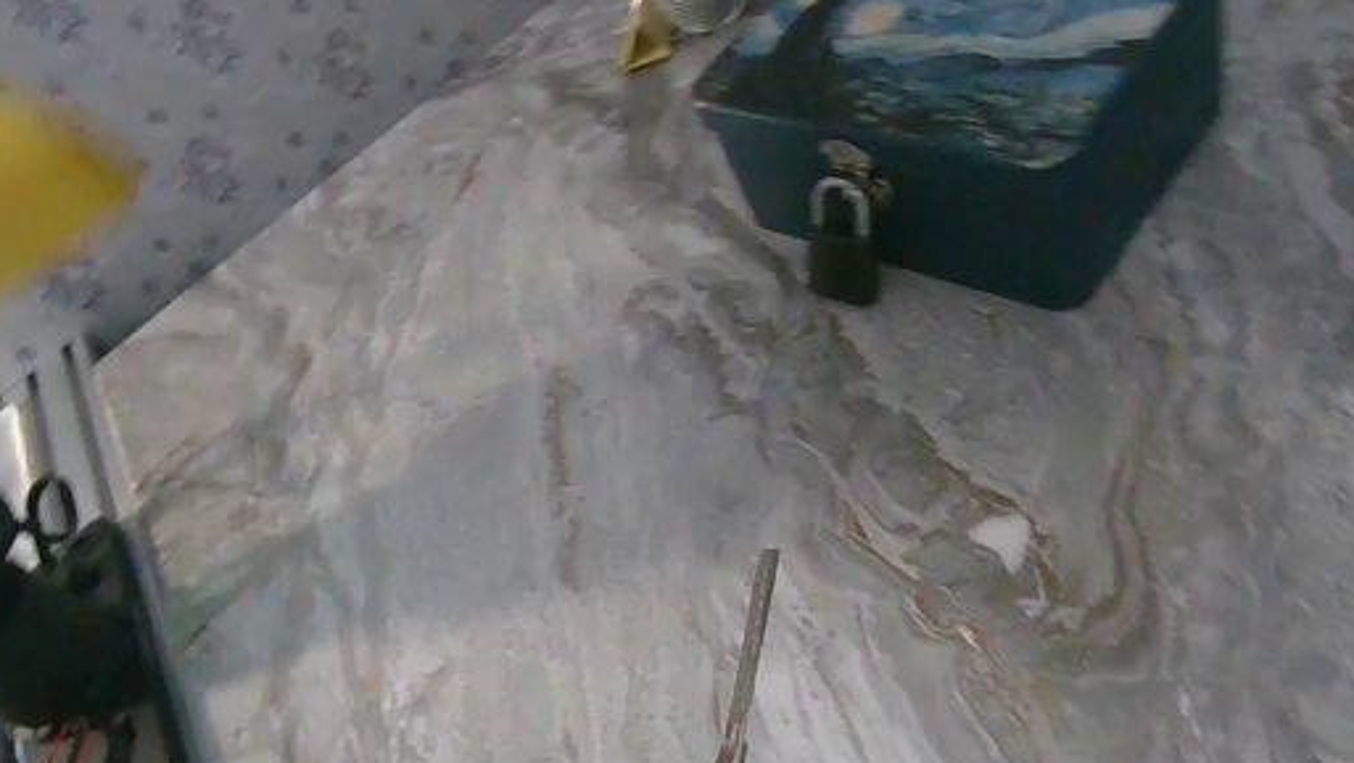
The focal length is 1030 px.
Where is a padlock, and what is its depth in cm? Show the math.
Pixel: (840, 215)
Opposite edges: (844, 178), (844, 302)
Apparent size = 302 - 178 = 124 px
True size: about 5.0 cm
Depth = focal length * true size / apparent size = 1030 * 5.0 / 124 = 41.5 cm
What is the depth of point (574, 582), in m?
0.406
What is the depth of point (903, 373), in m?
0.398
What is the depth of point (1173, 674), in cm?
29.8
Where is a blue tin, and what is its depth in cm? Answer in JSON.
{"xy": [1012, 69], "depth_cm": 35.7}
